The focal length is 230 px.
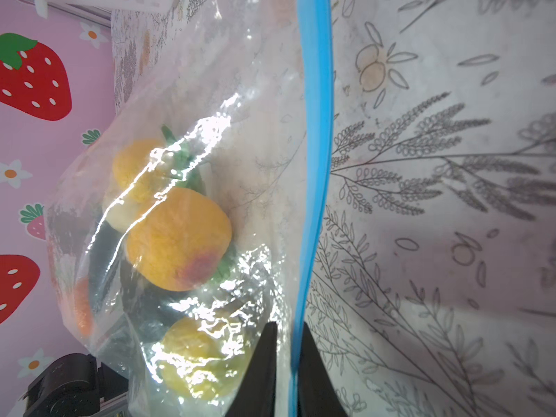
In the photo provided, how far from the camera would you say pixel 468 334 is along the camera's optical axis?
72 millimetres

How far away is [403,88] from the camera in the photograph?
82 mm

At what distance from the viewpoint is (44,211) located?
0.607m

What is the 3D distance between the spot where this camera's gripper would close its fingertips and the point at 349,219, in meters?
0.053

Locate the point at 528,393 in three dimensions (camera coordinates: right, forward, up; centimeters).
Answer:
(6.8, 6.3, -4.7)

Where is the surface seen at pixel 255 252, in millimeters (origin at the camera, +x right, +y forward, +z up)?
(-14, 157, -27)

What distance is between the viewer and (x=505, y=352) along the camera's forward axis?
66 mm

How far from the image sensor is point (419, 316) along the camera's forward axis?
0.083 m

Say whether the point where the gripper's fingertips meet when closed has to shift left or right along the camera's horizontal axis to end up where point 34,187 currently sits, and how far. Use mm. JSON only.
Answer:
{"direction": "left", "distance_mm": 608}

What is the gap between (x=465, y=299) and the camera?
0.236ft

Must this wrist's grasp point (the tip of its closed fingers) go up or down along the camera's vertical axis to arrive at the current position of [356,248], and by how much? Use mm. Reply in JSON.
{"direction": "up", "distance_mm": 32}

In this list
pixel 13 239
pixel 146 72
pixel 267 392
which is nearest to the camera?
pixel 267 392

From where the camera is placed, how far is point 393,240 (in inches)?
3.47

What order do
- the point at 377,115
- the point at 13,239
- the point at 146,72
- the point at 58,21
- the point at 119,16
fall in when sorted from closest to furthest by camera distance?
the point at 377,115
the point at 146,72
the point at 119,16
the point at 13,239
the point at 58,21

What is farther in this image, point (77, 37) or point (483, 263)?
point (77, 37)

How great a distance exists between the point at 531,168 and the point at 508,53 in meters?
0.030

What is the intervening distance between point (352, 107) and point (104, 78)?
0.850m

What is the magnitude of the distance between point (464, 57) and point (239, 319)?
17.2 cm

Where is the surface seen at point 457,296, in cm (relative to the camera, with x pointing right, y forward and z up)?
(5.8, 7.3, -2.6)

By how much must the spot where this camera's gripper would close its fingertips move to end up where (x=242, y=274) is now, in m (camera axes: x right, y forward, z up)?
(-0.027, 0.070, 0.005)

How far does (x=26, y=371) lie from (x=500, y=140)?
95.2 centimetres

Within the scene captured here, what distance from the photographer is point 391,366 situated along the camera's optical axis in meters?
0.092

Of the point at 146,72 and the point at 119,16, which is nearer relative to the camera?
the point at 146,72

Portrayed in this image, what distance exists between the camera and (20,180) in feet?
1.927

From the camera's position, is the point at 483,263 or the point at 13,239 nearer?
the point at 483,263

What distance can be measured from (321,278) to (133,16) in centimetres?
54.8

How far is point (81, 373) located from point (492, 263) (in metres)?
0.561
